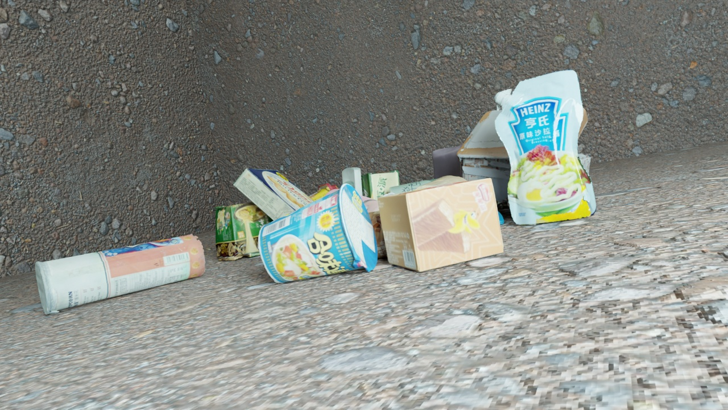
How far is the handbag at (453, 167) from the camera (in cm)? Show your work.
Edge pixels: (432, 156), (506, 185)
Real size across the line of sight ~ 16.8 cm
Apparent size = sqrt((506 - 432)**2 + (185 - 156)**2) = 79 px
Focal length ~ 520 px
Distance from the camera = focal length * real size / apparent size = 520 * 16.8 / 79 = 110.6 cm
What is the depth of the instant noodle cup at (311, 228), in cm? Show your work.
Edge pixels: (261, 259), (372, 224)
Real size across the line of sight ~ 12.9 cm
Apparent size = sqrt((372 - 261)**2 + (259 - 224)**2) = 116 px
Distance from the camera = focal length * real size / apparent size = 520 * 12.9 / 116 = 57.8 cm
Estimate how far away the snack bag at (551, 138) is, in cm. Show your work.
Edge pixels: (533, 77), (557, 221)
Real size across the line of sight ~ 19.1 cm
Apparent size = sqrt((557 - 533)**2 + (221 - 77)**2) = 146 px
Distance from the camera = focal length * real size / apparent size = 520 * 19.1 / 146 = 68.0 cm
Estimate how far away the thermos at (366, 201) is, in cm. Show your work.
Edge pixels: (326, 192), (378, 207)
Real size across the line of sight ~ 9.9 cm
Apparent size = sqrt((378 - 326)**2 + (207 - 192)**2) = 54 px
Distance from the camera = focal length * real size / apparent size = 520 * 9.9 / 54 = 95.3 cm
